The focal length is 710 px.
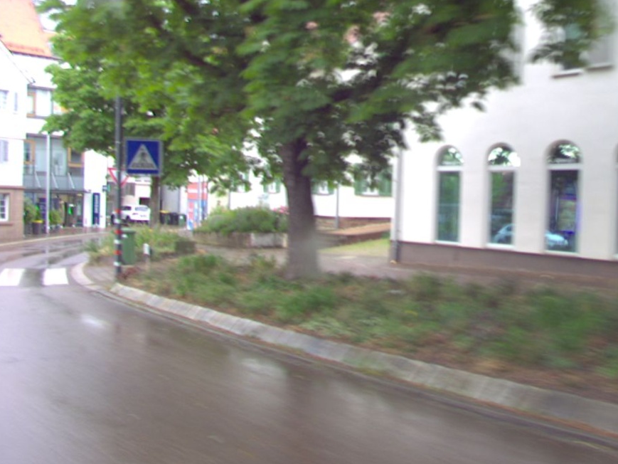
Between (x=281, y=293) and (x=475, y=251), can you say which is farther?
(x=475, y=251)

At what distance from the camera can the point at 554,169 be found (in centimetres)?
1507

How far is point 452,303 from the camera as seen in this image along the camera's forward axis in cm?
853

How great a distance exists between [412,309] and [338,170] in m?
5.22

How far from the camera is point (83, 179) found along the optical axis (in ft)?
170

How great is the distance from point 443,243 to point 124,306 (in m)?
8.17

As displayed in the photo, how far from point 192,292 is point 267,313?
258 centimetres

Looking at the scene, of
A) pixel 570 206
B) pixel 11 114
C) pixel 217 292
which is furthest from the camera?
pixel 11 114

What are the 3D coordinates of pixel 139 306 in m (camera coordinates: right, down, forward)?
(-2.88, 1.24, 12.72)

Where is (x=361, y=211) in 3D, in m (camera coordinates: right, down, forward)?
(2.23, -0.85, 29.30)

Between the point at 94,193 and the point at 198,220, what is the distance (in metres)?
15.8

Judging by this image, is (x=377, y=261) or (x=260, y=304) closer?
(x=260, y=304)

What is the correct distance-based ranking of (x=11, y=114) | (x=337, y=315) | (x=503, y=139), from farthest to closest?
1. (x=11, y=114)
2. (x=503, y=139)
3. (x=337, y=315)

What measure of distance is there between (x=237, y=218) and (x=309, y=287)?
2024 centimetres

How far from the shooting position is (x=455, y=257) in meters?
17.3

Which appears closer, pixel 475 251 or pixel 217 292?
pixel 217 292

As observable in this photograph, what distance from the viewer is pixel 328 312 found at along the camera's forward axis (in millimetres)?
8902

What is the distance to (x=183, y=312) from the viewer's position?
1130cm

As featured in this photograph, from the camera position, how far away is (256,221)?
28.4 m

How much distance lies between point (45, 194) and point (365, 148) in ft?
136

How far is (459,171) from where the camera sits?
684 inches

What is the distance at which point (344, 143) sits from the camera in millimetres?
13031

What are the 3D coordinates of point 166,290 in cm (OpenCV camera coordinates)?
(-247, 101, 1298)
